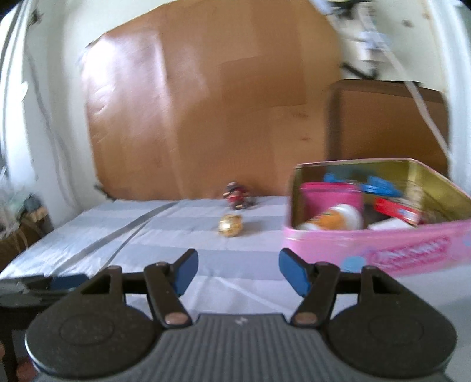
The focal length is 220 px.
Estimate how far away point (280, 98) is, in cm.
43.1
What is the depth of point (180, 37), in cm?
40.4
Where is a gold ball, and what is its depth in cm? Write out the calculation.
Pixel: (230, 225)
Endpoints: (218, 225), (243, 225)
Span in pixels = 243 - 218 = 25 px
Actual span ≈ 4.2 cm
Depth = focal length * actual span / span in pixels = 220 * 4.2 / 25 = 37.0 cm
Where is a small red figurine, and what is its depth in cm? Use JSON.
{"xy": [237, 197], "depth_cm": 47.5}
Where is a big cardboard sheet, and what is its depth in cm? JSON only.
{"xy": [206, 103], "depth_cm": 46.1}
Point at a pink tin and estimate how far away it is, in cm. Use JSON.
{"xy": [383, 244], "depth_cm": 18.6}
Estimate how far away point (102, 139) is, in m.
0.57
